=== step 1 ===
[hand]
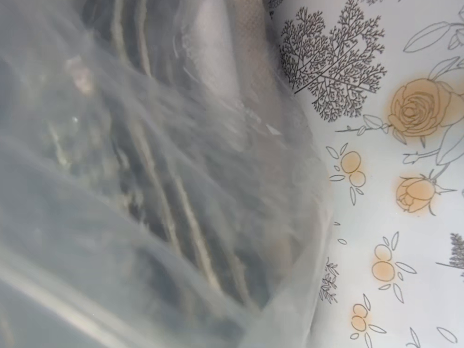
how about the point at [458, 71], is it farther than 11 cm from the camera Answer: Yes
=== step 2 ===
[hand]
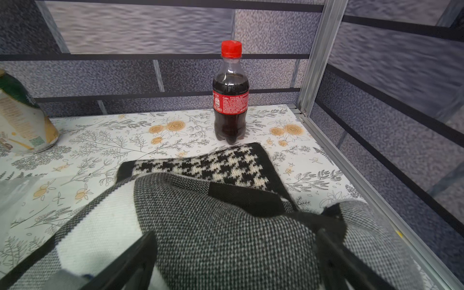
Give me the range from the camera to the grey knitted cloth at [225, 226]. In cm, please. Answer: Around 10.9 cm
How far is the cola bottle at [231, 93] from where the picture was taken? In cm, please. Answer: Around 26.4 cm
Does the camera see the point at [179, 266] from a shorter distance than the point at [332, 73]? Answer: Yes
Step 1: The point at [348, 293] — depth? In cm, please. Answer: Around 18.8 cm
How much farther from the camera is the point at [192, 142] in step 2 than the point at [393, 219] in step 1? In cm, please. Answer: 16.8 cm
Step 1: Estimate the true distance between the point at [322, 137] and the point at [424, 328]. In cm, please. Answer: Around 11.8 cm
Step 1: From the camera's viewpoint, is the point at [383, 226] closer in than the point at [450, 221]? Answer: No
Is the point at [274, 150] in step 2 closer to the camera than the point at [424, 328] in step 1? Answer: No
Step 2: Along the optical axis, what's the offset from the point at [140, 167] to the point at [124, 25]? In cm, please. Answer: Around 13.1 cm
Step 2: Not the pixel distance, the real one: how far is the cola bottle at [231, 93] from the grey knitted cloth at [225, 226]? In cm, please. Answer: Around 20.3 cm
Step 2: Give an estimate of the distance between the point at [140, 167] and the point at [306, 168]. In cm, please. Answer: Around 26.6 cm
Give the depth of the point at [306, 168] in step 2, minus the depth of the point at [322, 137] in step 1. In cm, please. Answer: 9.6 cm
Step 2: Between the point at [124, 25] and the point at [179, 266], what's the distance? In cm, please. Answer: Around 43.8 cm
